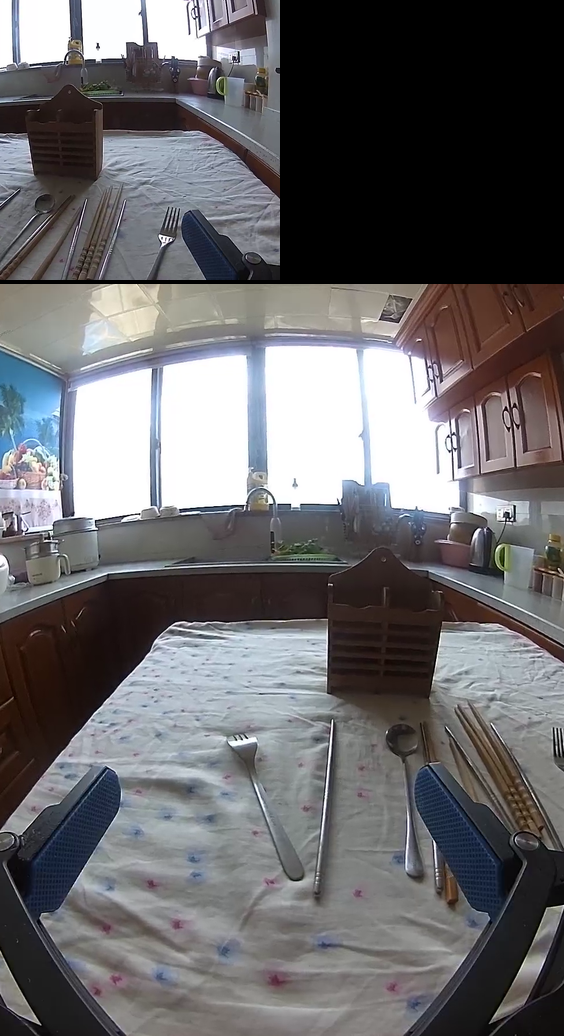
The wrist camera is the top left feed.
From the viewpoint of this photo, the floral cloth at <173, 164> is 53.3 centimetres away.
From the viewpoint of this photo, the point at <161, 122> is 150.2 centimetres away.
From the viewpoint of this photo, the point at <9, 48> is 195.1 centimetres away.
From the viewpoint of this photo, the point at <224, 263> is 7.2 centimetres away.
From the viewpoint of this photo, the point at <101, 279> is 20.7 centimetres away.
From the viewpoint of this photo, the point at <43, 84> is 188.8 centimetres away.
